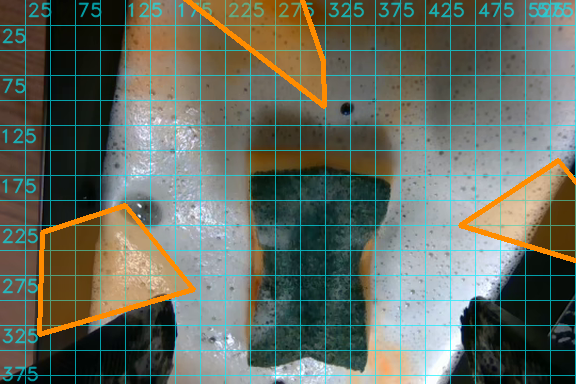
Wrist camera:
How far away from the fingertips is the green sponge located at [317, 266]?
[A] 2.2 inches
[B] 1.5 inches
B

